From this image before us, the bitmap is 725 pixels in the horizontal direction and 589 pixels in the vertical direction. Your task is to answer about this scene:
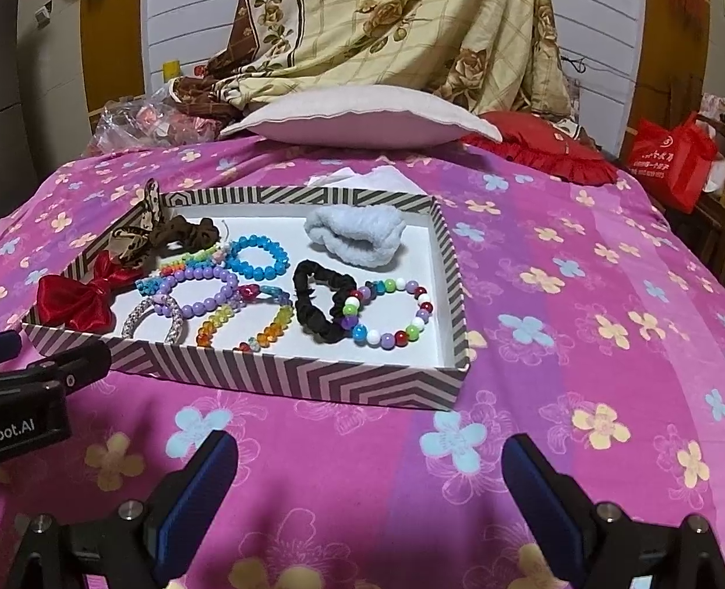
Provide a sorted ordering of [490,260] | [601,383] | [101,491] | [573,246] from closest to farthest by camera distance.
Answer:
[101,491] → [601,383] → [490,260] → [573,246]

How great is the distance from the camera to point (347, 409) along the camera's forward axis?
19.2cm

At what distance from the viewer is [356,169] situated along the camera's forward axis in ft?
1.709

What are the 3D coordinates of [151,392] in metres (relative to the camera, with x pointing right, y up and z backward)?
(-0.136, -0.059, -0.192)

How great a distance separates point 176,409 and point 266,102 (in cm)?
84.7

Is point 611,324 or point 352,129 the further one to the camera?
point 352,129

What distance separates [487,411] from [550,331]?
0.345 ft

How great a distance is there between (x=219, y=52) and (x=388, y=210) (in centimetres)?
96.6

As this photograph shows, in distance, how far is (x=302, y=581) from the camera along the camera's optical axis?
11.6cm

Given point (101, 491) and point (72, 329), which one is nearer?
point (101, 491)

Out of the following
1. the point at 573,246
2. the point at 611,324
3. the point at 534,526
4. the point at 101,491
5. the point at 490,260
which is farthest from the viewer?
the point at 573,246

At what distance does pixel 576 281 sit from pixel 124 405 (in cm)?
39.5

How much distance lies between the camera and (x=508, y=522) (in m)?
0.137

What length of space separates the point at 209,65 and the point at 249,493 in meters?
1.173

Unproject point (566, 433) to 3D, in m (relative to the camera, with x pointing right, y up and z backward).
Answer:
(0.124, -0.081, -0.178)

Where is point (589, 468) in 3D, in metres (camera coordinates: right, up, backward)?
(0.132, -0.097, -0.157)

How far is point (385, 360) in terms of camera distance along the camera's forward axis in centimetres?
22.2

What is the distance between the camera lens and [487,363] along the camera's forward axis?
21.6 centimetres

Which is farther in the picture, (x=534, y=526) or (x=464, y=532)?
(x=464, y=532)

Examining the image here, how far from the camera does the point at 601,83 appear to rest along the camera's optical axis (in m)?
0.858

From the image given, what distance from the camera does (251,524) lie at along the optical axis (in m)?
0.135

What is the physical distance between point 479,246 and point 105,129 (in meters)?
0.977

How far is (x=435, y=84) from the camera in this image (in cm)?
86.3
